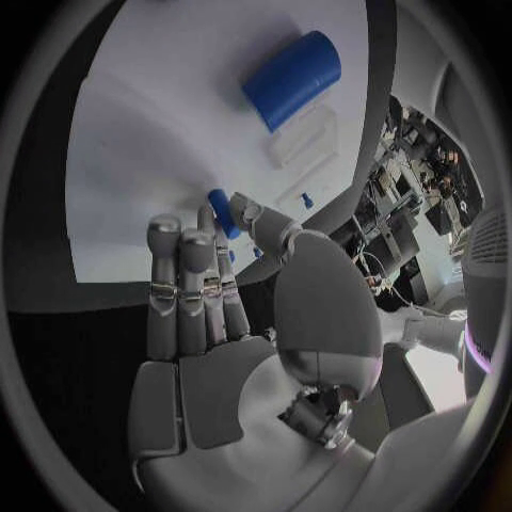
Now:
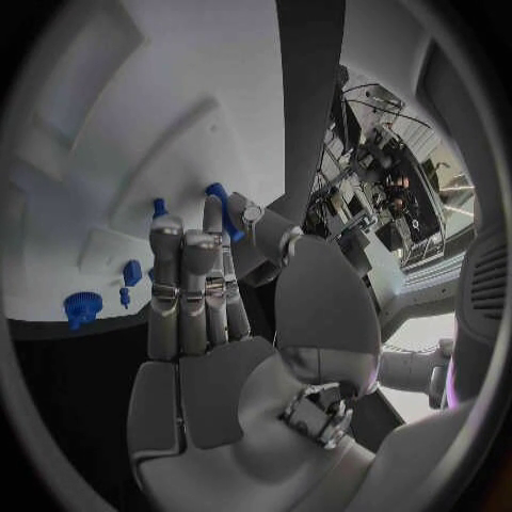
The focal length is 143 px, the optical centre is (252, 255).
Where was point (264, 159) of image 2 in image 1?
[346, 168]
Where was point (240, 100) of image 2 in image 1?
[345, 147]
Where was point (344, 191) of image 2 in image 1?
[391, 170]
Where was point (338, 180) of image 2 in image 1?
[384, 160]
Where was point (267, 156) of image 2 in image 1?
[348, 167]
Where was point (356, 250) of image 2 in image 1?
[406, 230]
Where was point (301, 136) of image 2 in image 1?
[364, 152]
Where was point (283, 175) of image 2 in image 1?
[353, 174]
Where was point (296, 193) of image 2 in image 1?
[357, 183]
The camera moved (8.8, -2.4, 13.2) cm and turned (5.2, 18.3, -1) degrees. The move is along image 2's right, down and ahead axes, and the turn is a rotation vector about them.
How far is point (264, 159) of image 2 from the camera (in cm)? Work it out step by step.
Same point in image 1: (346, 168)
Lens distortion: too large to triangulate
Estimated depth ≈ 13.7 cm
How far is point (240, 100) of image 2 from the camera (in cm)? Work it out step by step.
Same point in image 1: (345, 147)
Lens distortion: too large to triangulate
Estimated depth ≈ 7.6 cm
